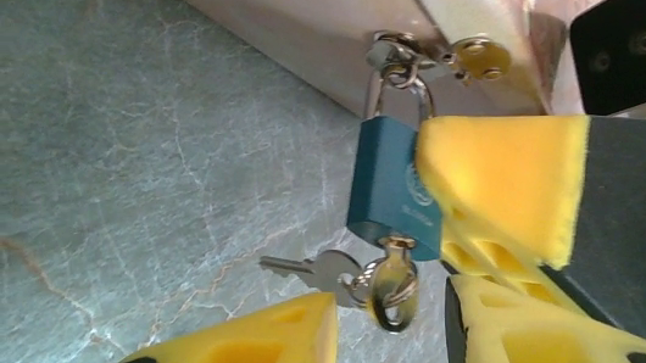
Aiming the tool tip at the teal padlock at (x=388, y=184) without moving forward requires 0.0 inches to the left and 0.6 inches up.
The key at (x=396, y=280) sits 0.3 inches from the gripper's fingertips.
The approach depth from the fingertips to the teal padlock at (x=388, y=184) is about 0.7 inches.
